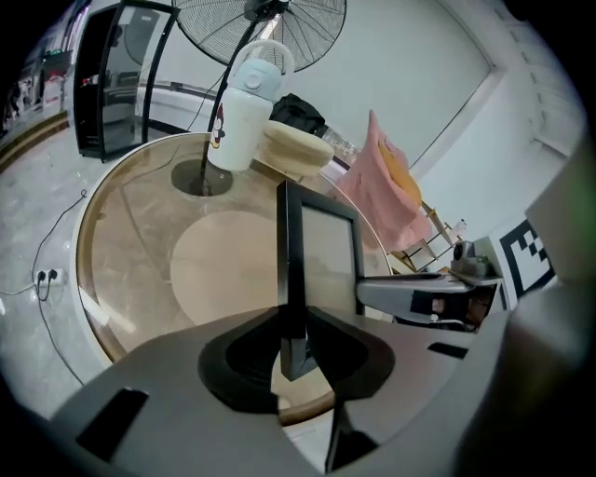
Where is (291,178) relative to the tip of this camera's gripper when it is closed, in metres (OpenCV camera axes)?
(-0.017, -0.210, 0.243)

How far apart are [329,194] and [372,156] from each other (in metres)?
0.436

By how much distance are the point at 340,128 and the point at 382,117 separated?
1.269 ft

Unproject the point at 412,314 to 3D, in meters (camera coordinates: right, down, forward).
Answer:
(0.094, 0.062, 0.086)

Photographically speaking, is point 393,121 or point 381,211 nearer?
point 381,211

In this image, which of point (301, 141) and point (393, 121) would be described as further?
point (393, 121)

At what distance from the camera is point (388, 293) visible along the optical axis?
0.103 metres

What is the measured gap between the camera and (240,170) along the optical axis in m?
0.239

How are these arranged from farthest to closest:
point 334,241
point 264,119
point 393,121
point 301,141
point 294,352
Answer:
point 393,121 → point 301,141 → point 264,119 → point 334,241 → point 294,352

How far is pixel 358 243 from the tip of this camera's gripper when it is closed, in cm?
8.4

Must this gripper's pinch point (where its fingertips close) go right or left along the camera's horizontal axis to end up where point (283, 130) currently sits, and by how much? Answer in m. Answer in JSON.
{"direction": "left", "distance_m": 0.033}

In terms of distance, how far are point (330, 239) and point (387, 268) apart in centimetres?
29.3

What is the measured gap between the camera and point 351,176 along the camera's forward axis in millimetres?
780

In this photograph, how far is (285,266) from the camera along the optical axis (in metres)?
0.103

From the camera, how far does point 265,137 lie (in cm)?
26.6

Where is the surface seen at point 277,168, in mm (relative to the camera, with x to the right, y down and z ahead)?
(-42, -168, 316)

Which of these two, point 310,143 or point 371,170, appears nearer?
point 310,143

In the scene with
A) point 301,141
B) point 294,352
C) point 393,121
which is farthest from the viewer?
point 393,121

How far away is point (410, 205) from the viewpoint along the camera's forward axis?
19.75 inches

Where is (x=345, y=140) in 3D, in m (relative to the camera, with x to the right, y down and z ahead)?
(0.450, -0.889, 1.087)

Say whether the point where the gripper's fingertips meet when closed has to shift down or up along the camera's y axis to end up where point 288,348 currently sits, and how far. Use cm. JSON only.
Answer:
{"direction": "down", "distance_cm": 3.4}

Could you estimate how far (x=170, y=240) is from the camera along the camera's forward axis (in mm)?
145

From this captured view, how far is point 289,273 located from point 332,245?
5.2 centimetres

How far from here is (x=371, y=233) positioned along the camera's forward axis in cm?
39.2

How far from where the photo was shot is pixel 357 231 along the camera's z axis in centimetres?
14.6

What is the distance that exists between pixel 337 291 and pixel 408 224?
0.638 m

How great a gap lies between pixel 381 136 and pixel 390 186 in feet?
1.607
